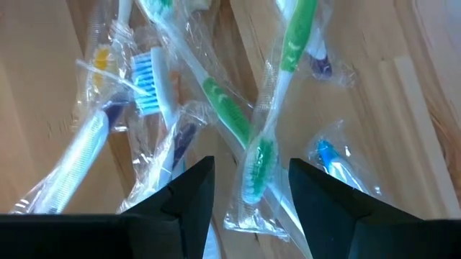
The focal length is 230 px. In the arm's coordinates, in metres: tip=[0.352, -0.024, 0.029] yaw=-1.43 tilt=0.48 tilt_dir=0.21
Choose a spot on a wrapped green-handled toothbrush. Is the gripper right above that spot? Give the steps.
Wrapped green-handled toothbrush: at (263, 137)
Going straight down, the gripper lands at: (253, 172)
Offset right in the image ≈ 0.005 m
Offset up in the image ≈ 0.016 m
Image right, in the arm's axes = (cos(yaw), sin(yaw)) = (cos(-1.43), sin(-1.43)) = (0.140, -0.990)
Image up, in the arm's axes = (-sin(yaw), cos(yaw)) = (0.990, 0.140)
Move = offset right * image right + offset up * image up = 0.005 * (0.140, -0.990) + 0.016 * (0.990, 0.140) = (0.017, -0.003) m
Target = tip + move = (0.352, -0.024) + (0.017, -0.003) = (0.369, -0.027) m
Distance to move = sqrt(0.017^2 + (-0.003)^2) = 0.017 m
Lined up (within 0.02 m)? 0.017 < 0.02, so yes
